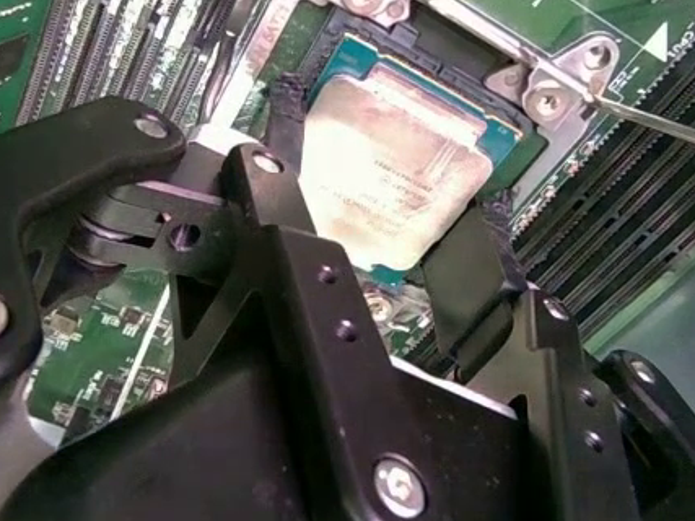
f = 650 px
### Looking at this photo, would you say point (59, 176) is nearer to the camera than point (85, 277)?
yes

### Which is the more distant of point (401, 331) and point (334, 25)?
It would be point (401, 331).

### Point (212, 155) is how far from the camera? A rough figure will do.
115 mm, roughly.

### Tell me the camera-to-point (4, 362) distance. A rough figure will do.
That's 60 mm.

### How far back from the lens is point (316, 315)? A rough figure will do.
I'd estimate 78 mm.

